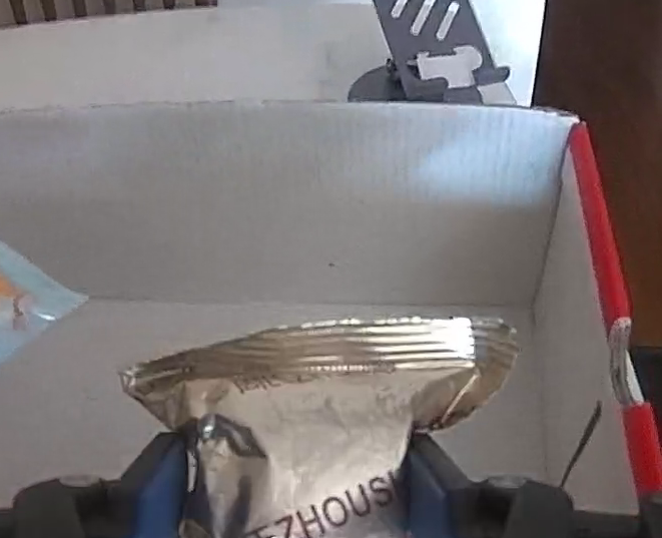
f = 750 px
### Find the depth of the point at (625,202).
147.2 cm

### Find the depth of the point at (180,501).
12.3 cm

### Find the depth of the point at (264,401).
13.7 cm

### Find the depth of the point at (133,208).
30.5 cm

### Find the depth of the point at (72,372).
32.1 cm

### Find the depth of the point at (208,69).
48.2 cm

